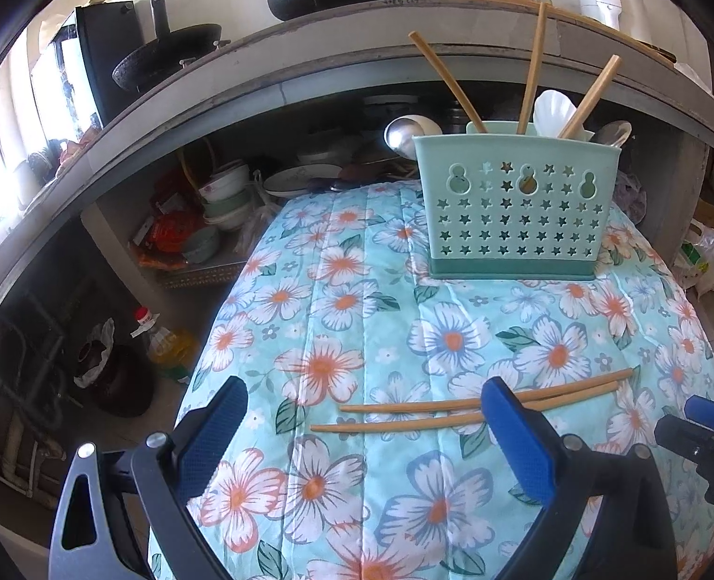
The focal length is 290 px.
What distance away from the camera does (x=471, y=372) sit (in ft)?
0.645

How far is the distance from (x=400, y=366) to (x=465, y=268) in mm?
120

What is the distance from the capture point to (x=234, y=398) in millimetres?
97

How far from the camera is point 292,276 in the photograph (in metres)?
0.313

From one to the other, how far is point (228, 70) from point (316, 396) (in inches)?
15.61

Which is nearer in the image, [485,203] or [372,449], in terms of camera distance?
[372,449]

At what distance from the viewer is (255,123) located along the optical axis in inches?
32.33

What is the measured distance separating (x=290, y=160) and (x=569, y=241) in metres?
0.869

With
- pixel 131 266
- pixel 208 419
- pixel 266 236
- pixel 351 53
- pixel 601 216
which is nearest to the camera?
pixel 208 419

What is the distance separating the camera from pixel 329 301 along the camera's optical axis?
0.277m

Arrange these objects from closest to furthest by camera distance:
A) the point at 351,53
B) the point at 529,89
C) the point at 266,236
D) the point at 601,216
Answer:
the point at 529,89 < the point at 601,216 < the point at 351,53 < the point at 266,236

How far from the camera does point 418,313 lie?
24.9 cm

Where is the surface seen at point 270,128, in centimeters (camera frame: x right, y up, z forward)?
(-28.6, 53.7, 82.4)

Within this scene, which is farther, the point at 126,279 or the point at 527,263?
the point at 126,279

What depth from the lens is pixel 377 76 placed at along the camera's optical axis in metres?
0.308

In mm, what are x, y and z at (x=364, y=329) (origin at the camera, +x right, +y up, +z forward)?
(6, -33, 247)

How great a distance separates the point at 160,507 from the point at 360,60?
0.391 meters

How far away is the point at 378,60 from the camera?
28.4cm

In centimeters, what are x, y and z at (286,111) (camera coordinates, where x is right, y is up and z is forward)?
(-22.2, 56.1, 76.3)

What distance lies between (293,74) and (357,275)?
0.863 ft

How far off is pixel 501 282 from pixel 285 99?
369 millimetres

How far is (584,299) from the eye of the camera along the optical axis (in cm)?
20.3

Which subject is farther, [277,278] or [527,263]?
[277,278]
